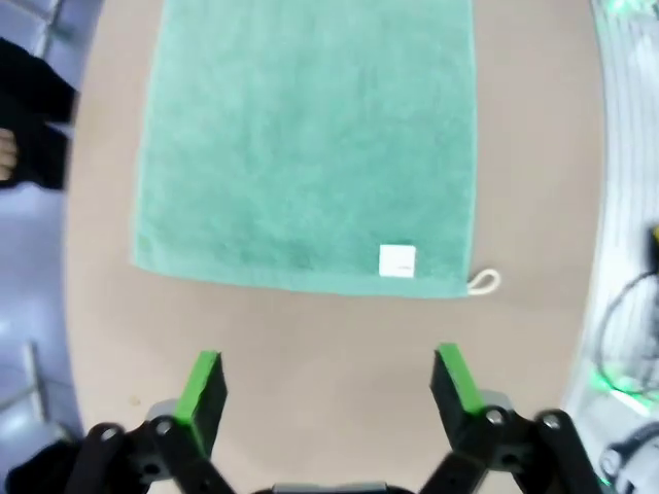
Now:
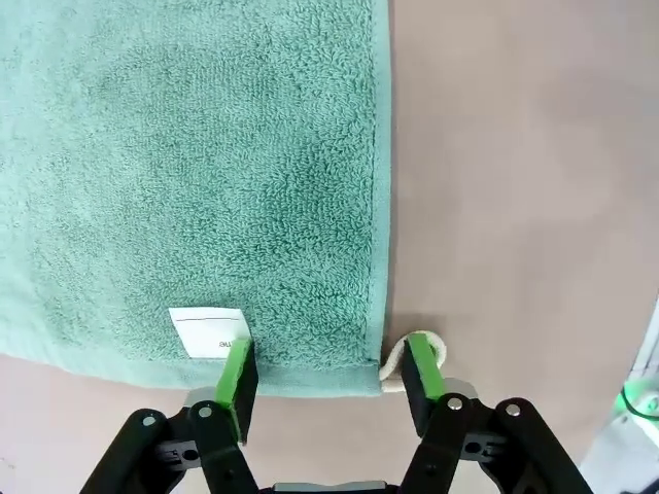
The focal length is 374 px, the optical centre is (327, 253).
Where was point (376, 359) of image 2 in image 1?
[466, 277]
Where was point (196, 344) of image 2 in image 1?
[386, 267]
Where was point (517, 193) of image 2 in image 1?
[521, 208]
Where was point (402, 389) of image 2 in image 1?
[476, 294]
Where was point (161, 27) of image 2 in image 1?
[392, 127]
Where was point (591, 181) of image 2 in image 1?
[552, 205]
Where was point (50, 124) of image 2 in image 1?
[326, 154]
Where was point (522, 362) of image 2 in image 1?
[528, 287]
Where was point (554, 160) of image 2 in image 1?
[536, 196]
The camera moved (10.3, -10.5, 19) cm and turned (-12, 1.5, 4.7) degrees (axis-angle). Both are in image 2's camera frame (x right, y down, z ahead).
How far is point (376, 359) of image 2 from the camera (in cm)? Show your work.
Match in image 1: (466, 277)
Lens distortion: small
With the camera's turn undone = (466, 277) rotated by (12, -1.5, -4.7) degrees = (455, 187)
Disparity in y = 187 - 359 = -172 px
Pixels from centre = 187 - 253 = -66 px
Depth = (focal length * move down - pixels from centre * move ahead) / disparity = (374 * (-10.5) - (-66) * 19) / (-172) = (-3927 - (-1254)) / (-172) = -2673 / (-172) = 15.5 cm
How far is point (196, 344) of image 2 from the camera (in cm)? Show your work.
Match in image 1: (386, 267)
Lens distortion: too large to triangulate
Depth ≈ 15.6 cm
